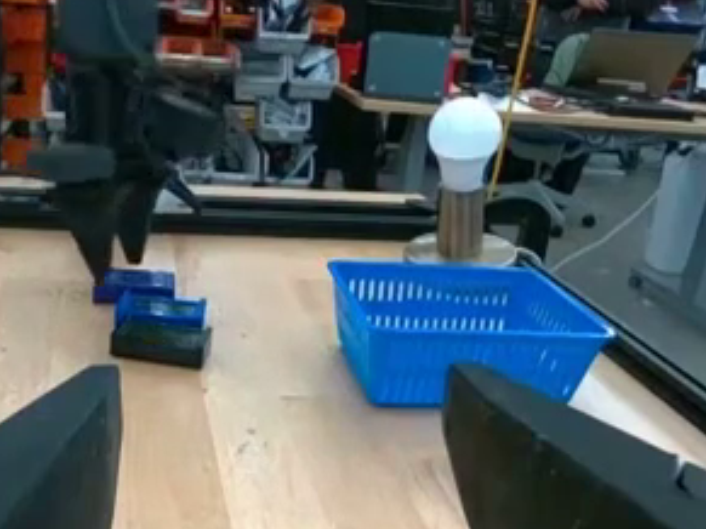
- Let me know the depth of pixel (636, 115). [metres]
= 2.624
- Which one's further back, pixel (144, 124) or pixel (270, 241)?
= pixel (270, 241)
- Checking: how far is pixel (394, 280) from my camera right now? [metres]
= 0.570
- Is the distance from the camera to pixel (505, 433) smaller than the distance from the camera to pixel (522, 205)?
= yes
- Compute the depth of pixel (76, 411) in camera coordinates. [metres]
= 0.084
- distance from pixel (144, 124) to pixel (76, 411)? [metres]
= 0.439
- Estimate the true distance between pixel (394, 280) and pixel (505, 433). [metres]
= 0.478
